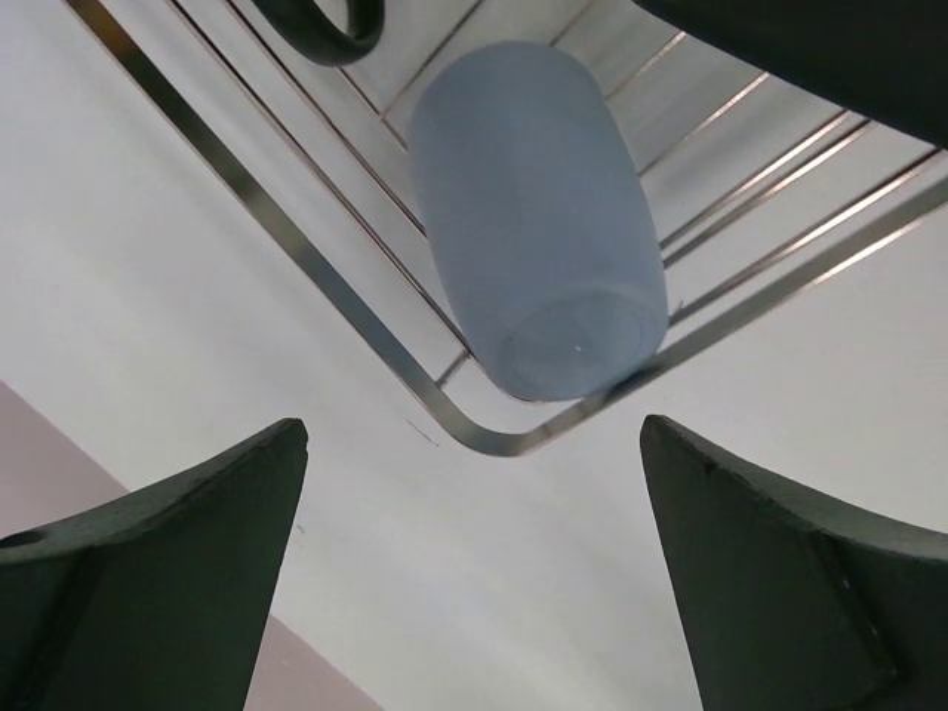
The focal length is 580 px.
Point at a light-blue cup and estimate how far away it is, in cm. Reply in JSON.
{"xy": [536, 222], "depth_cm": 15.6}
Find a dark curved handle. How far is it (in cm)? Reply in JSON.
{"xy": [319, 30], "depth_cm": 17.7}
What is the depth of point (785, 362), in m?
0.26
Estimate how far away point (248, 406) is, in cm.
37.7
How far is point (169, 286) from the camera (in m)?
0.35
